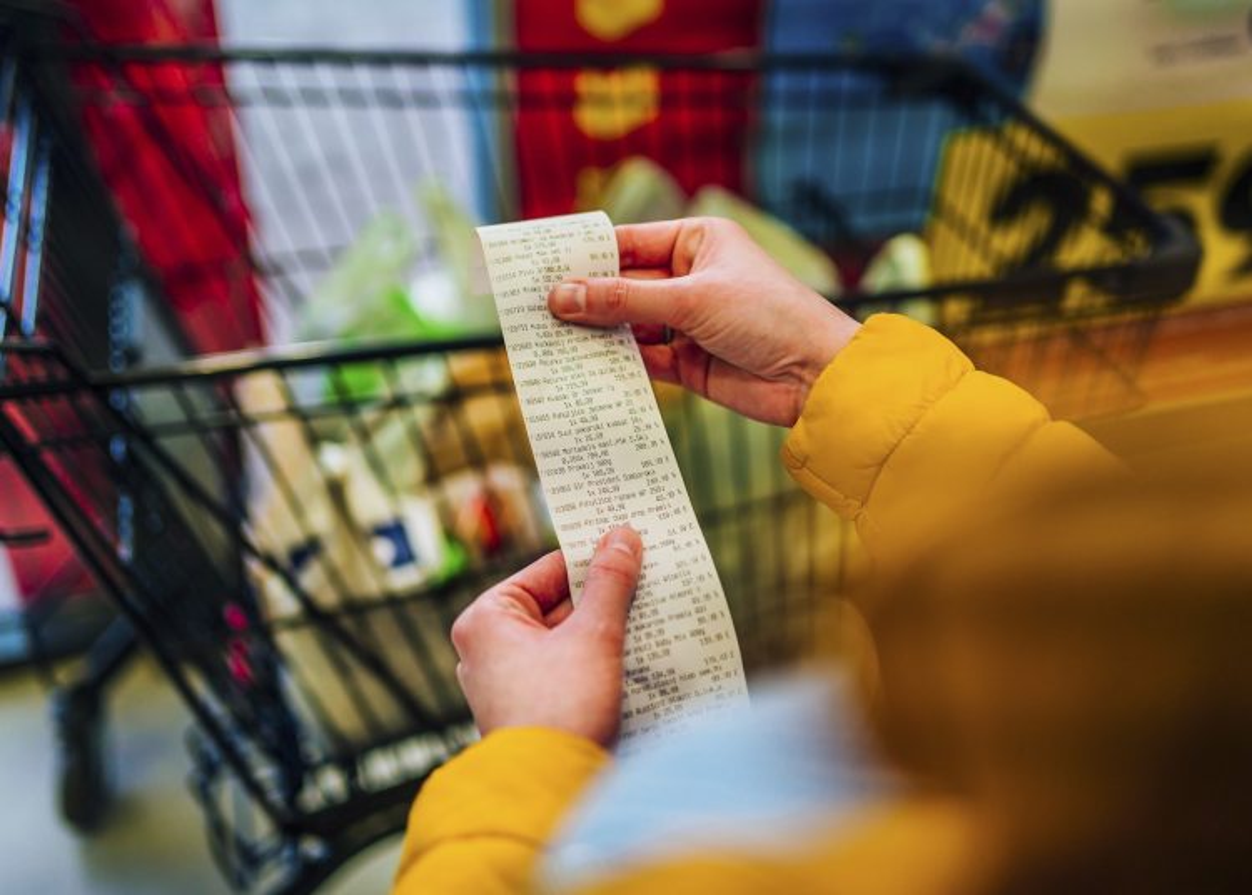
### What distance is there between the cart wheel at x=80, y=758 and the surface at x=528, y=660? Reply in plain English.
I'd say 79.0 centimetres.

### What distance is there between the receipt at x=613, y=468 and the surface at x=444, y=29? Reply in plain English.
I'd say 98.0 centimetres.

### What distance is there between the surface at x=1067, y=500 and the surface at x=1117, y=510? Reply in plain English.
I'd say 1.5 centimetres.

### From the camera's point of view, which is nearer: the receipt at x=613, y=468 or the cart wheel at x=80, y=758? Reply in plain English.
the receipt

